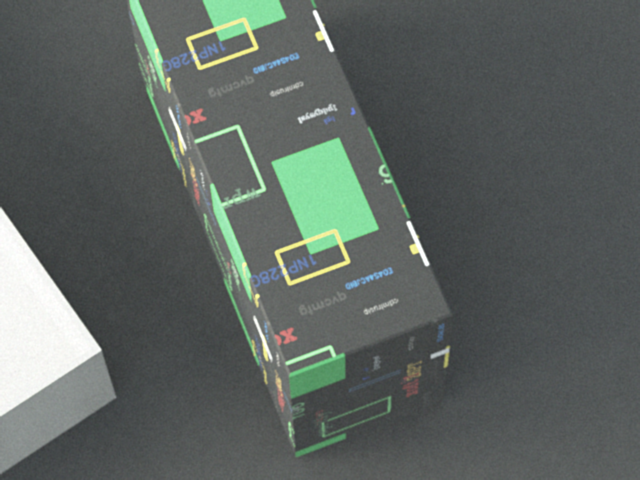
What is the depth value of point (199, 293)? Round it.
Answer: around 0.87m
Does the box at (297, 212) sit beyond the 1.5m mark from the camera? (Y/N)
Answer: N
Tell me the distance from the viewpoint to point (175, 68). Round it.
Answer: around 0.80m
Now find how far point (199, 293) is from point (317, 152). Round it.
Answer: around 0.11m
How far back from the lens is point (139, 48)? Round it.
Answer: around 0.86m
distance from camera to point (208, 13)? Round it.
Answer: around 0.81m
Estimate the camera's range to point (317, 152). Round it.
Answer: around 0.78m
